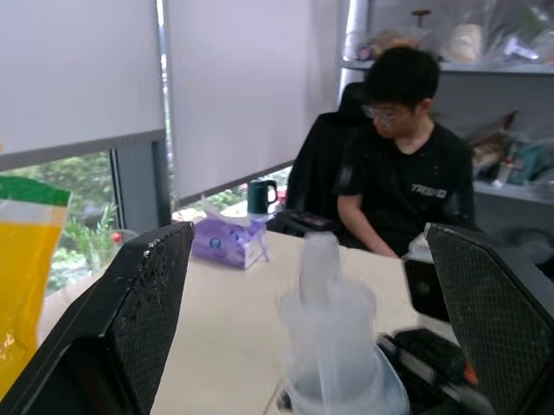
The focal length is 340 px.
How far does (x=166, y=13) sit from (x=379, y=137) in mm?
706

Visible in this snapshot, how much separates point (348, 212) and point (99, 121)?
760 mm

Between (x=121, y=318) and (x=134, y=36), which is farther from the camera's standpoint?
(x=134, y=36)

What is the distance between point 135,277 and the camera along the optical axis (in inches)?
2.61

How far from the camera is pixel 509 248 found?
0.237 feet

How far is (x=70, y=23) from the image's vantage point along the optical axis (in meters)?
0.719

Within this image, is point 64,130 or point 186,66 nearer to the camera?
point 64,130

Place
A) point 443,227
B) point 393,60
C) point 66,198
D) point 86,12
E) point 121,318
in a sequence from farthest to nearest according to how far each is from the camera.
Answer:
point 393,60 → point 86,12 → point 66,198 → point 443,227 → point 121,318

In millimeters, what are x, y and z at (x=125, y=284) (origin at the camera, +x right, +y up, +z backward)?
(-28, -14, -65)

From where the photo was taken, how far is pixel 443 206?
3.402 ft

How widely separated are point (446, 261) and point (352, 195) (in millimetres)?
1064

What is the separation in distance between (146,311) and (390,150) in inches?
43.14

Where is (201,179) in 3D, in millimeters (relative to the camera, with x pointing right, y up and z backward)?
(-240, 101, -1134)

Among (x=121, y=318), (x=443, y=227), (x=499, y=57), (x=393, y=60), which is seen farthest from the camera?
(x=499, y=57)

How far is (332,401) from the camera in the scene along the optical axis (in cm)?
13.4

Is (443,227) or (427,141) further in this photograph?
(427,141)

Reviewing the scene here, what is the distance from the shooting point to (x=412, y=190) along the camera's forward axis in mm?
1053

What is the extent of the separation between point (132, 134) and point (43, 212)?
648mm

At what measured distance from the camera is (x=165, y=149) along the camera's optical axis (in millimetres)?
995

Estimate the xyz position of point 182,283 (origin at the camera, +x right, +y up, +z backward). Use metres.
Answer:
(-0.024, -0.020, -0.092)

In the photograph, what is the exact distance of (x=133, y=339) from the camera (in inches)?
2.55

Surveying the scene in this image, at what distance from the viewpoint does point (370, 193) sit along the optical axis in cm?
111.6

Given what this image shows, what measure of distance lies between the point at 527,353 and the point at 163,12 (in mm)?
1043
